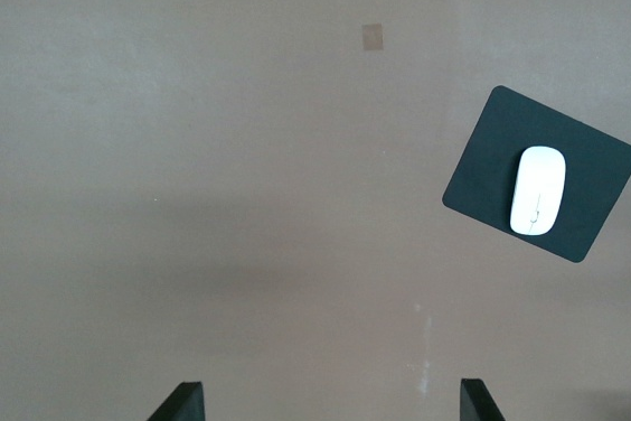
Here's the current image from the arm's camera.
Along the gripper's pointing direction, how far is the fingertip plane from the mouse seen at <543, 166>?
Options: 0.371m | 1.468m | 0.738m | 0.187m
0.371m
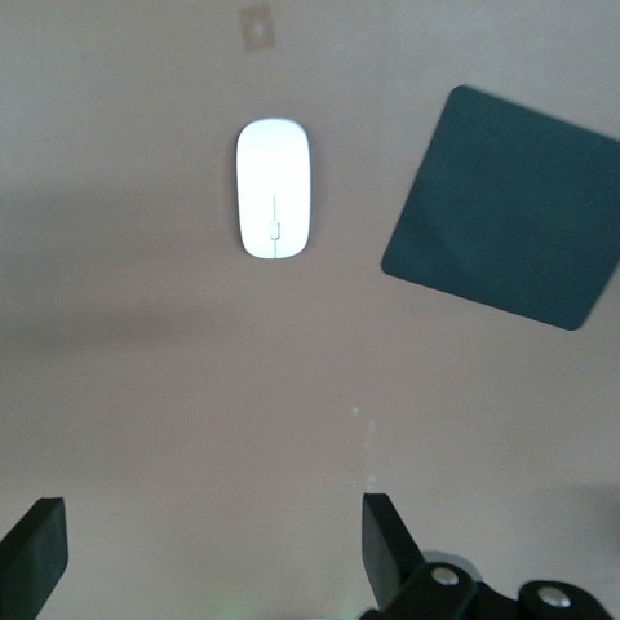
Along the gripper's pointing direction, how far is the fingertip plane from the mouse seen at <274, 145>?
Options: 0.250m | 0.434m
0.250m
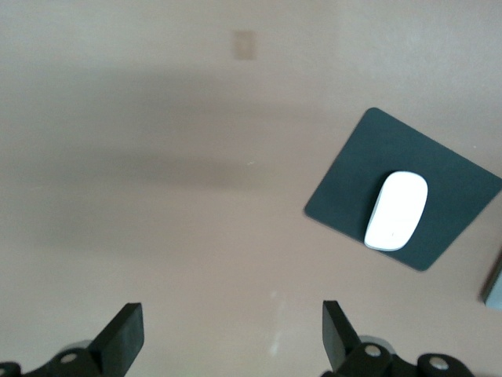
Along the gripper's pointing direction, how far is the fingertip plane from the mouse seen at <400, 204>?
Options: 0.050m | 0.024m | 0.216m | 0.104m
0.216m
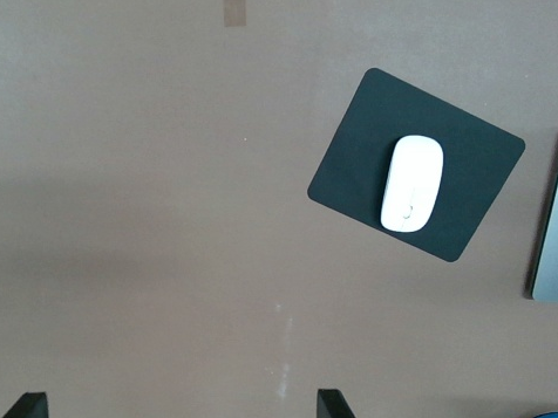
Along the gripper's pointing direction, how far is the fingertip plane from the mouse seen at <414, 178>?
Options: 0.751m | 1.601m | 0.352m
0.352m
